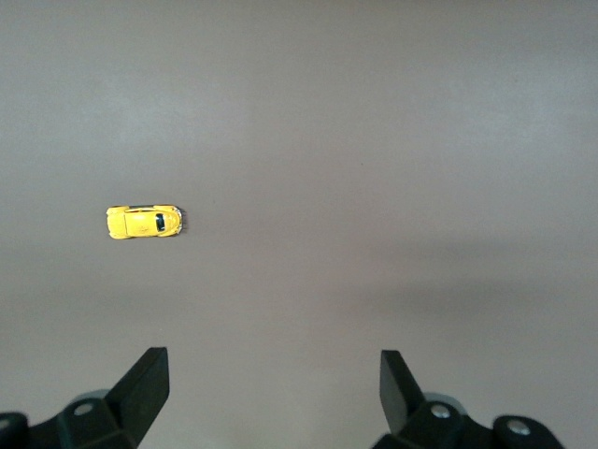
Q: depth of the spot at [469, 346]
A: Somewhere near 22.5 in.
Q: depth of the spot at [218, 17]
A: Somewhere near 19.4 in.
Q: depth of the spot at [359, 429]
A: Somewhere near 23.6 in.
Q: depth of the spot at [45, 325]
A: Somewhere near 22.5 in.
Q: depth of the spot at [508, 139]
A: Somewhere near 20.4 in.
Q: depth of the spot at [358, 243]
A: Somewhere near 21.5 in.
